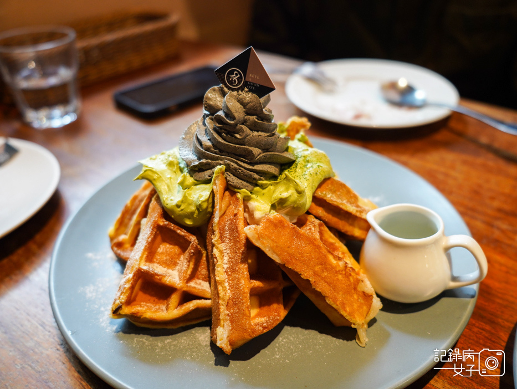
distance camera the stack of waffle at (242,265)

0.30 metres

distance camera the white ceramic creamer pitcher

0.31 metres

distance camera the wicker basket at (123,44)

0.61 metres

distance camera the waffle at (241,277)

0.30 metres

